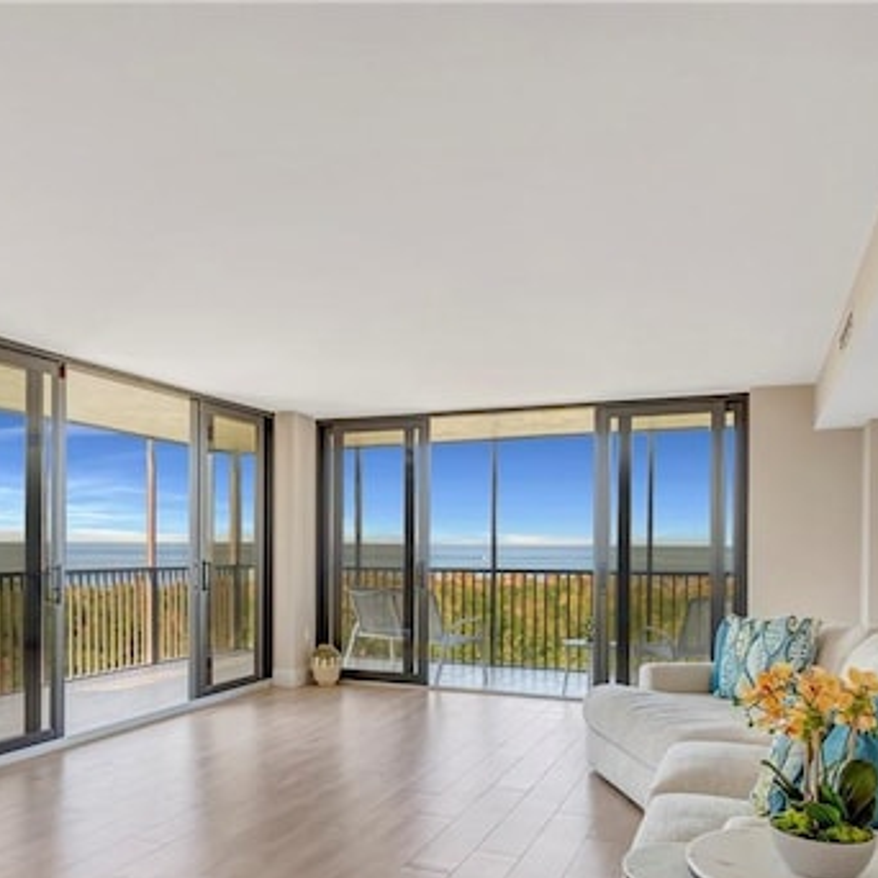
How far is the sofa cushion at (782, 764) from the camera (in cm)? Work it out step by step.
Edge pixels: (790, 739), (765, 817)
Actual size: about 23.9 cm
Size in the image = sqrt((790 - 765)^2 + (817 - 739)^2) = 82 px
Focal length: about 830 px
Distance = focal length * actual size / size in the image = 830 * 23.9 / 82 = 241.9 cm
